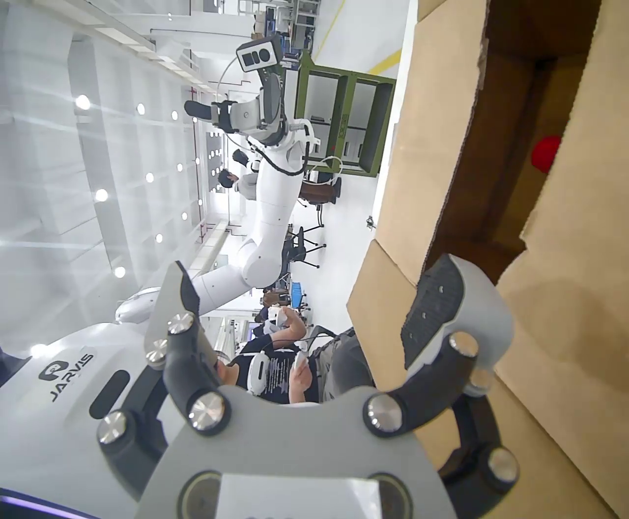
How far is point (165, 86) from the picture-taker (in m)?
5.30

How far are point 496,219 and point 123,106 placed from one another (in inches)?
243.00

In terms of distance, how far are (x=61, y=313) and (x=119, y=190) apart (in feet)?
7.72

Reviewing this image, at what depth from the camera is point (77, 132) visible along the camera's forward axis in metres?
3.69

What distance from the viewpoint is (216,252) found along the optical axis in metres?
5.90

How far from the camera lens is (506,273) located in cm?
11.5

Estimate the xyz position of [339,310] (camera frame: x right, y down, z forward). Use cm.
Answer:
(44.3, 66.0, 271.5)

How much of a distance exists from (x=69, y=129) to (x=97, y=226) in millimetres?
1646

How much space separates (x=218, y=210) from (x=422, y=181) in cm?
675.4

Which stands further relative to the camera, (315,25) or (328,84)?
(315,25)

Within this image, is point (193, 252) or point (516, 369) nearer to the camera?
point (516, 369)

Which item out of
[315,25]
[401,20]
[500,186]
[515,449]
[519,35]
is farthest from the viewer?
[315,25]

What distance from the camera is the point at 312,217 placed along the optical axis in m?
4.21

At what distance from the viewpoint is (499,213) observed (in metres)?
0.29

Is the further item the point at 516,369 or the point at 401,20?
the point at 401,20

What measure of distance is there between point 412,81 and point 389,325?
228 mm

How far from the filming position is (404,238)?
0.735ft

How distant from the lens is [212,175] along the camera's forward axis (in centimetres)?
625.1

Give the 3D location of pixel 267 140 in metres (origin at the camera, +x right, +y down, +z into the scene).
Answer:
(-0.061, -0.204, 0.422)

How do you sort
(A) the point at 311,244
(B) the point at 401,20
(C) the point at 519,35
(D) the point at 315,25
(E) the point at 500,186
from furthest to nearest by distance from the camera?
(D) the point at 315,25 → (A) the point at 311,244 → (B) the point at 401,20 → (E) the point at 500,186 → (C) the point at 519,35

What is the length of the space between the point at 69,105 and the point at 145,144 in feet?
4.88

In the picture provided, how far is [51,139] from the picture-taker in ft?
10.93

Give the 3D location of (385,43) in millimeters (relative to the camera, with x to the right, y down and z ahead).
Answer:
(726, -1787, 1870)
